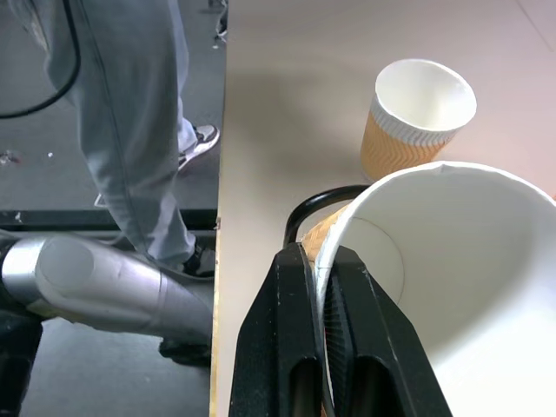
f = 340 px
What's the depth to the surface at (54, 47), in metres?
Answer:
I'd say 0.466 m.
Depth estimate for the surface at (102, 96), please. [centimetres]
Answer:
54.9 cm from the camera.
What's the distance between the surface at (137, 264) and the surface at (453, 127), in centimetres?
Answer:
That's roughly 39.8 cm.
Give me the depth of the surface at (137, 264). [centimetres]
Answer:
That's 45.6 cm.
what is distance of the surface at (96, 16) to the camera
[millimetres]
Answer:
457 mm from the camera.
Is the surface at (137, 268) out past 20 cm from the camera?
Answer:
Yes.
